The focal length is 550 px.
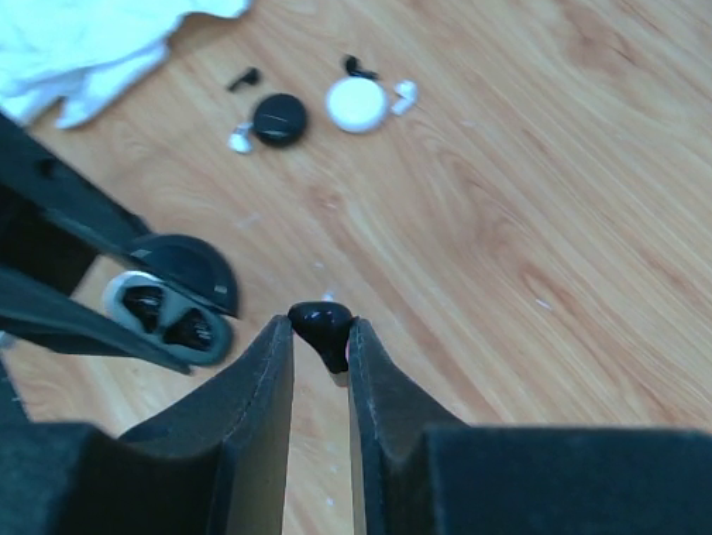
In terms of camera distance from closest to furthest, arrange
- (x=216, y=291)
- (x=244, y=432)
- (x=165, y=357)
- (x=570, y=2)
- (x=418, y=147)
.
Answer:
1. (x=244, y=432)
2. (x=216, y=291)
3. (x=165, y=357)
4. (x=418, y=147)
5. (x=570, y=2)

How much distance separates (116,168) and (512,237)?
333 mm

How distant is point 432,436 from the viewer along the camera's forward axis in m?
0.035

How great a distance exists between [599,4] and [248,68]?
0.328 metres

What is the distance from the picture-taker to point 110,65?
1.552 feet

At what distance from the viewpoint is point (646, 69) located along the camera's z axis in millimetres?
475

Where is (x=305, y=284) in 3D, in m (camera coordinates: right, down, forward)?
(-0.039, 0.013, 0.418)

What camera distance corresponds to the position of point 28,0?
18.22 inches

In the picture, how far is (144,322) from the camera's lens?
0.194m

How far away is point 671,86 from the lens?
46.8cm

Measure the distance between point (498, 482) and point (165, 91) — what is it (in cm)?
51.9

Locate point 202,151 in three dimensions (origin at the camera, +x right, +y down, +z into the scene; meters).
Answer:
(-0.131, -0.099, 0.464)

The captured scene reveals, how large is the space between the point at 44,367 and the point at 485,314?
330mm

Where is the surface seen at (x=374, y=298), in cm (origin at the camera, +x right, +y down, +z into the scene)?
(1.4, 2.3, 41.2)

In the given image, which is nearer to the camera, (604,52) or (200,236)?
(200,236)

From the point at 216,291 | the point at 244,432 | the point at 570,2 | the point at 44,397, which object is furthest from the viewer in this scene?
the point at 570,2

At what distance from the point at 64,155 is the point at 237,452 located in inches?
19.02

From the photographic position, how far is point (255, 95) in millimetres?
482

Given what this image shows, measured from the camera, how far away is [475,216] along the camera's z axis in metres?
0.432

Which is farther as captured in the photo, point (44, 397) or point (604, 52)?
point (604, 52)

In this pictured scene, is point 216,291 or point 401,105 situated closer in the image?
point 216,291

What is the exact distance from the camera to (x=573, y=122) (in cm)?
45.9

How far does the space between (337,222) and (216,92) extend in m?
0.170
